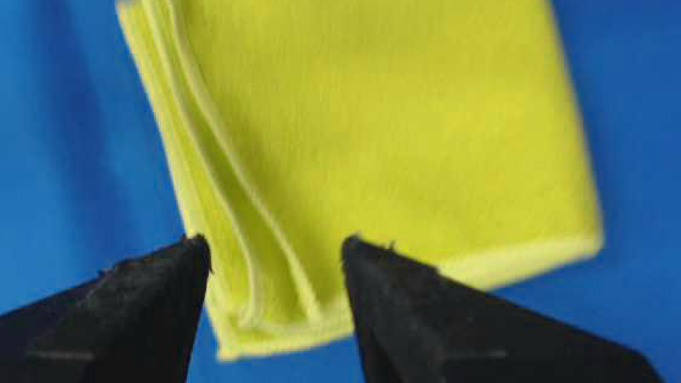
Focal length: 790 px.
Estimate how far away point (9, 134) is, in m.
0.316
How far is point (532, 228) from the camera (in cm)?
28.1
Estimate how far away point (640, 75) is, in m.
0.311
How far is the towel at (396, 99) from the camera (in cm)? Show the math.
Actual size ~ 15.2 cm
Edge pixels: (170, 166), (561, 51)
Apparent size = sqrt((561 - 170)**2 + (166 - 51)**2) = 408 px
Distance from the camera = focal length * actual size / apparent size = 790 * 15.2 / 408 = 29.4 cm
